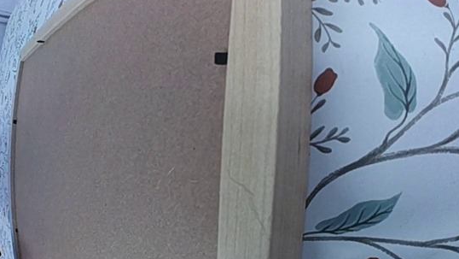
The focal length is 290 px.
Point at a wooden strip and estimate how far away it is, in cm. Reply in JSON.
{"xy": [269, 76], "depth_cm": 8.0}
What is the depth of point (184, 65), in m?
0.118
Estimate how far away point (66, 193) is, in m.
0.181
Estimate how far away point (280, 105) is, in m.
0.080
